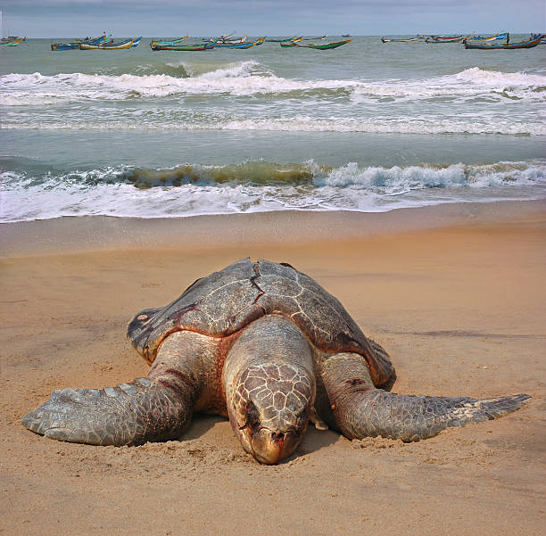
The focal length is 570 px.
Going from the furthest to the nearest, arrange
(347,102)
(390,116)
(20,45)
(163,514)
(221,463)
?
(20,45), (347,102), (390,116), (221,463), (163,514)

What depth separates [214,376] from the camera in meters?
3.83

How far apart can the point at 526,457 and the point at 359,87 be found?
2540 cm

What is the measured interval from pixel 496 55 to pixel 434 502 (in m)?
48.8

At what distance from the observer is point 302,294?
4.12 meters

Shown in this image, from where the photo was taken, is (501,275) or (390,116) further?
(390,116)

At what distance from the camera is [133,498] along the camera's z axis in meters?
2.39

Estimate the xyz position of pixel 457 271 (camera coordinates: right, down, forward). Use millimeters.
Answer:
(2279, 44, 7043)

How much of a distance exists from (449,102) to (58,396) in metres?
22.5

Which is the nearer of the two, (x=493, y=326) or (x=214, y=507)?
(x=214, y=507)

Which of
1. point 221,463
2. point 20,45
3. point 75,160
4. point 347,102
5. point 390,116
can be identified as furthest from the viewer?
point 20,45

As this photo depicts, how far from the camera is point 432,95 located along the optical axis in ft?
80.2

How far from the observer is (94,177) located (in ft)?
37.1

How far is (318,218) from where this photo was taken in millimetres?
9336

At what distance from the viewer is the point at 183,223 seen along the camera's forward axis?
895cm

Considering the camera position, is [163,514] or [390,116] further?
[390,116]

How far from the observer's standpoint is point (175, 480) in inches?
104

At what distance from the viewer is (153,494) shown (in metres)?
2.45

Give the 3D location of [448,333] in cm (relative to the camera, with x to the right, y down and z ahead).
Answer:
(162, 60, 525)

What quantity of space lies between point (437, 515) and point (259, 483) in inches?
32.4

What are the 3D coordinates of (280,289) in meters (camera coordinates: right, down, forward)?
(0.05, 0.15, 4.11)

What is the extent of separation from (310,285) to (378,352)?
2.64 ft

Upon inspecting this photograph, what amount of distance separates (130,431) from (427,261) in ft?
17.1
